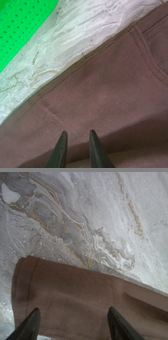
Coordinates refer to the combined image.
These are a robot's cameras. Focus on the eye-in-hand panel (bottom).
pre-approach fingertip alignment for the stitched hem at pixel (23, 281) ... 6.3 centimetres to the left and 0.9 centimetres up
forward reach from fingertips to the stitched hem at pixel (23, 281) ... 3.6 centimetres
